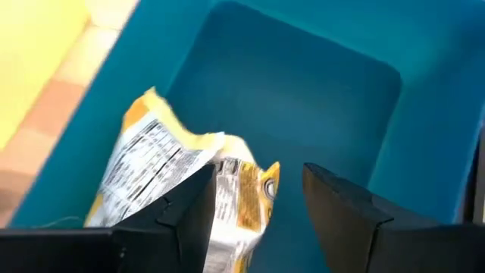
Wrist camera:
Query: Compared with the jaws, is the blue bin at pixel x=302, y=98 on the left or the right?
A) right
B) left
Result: A
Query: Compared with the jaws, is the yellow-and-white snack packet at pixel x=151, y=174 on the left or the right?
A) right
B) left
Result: B
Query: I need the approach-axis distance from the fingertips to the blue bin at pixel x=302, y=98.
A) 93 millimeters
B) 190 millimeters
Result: A
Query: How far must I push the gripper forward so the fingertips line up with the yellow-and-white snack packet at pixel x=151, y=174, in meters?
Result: 0.024 meters
